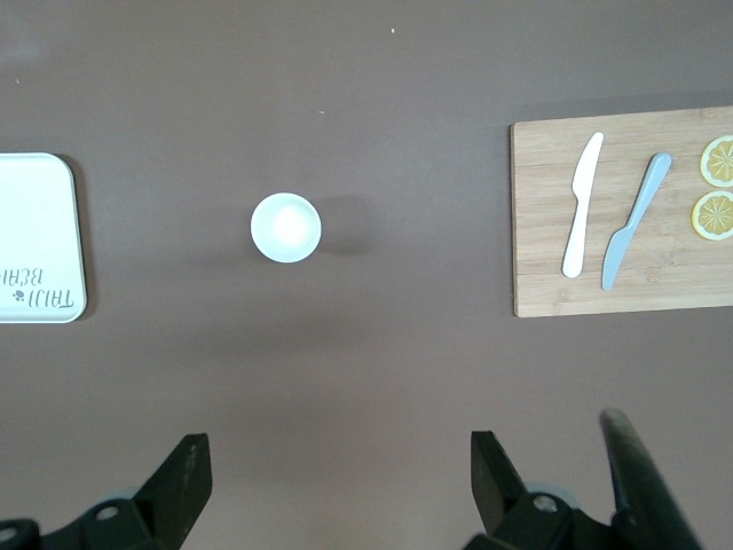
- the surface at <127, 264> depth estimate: 581 mm
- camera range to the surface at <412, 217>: 557 mm
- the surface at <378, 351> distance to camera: 585 mm
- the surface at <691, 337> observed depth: 566 mm
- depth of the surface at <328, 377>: 593 mm
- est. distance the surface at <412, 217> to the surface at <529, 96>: 200 mm
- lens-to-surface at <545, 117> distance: 532 mm
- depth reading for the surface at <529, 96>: 529 mm
